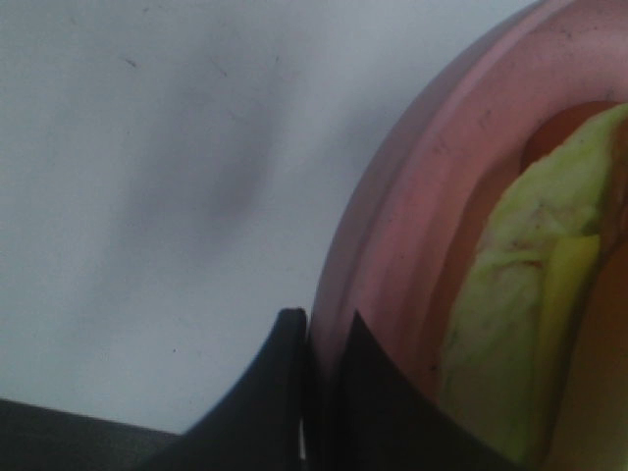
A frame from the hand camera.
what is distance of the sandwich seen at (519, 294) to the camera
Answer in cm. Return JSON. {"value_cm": 12.2}
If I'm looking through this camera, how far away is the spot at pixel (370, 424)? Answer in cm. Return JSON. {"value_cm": 7.0}
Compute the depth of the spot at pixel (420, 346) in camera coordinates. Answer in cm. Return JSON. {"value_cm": 12.8}
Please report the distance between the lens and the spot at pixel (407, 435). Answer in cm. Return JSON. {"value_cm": 6.7}
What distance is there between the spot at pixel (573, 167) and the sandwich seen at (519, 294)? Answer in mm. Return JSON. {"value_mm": 34}
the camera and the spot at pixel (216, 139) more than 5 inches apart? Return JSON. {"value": true}
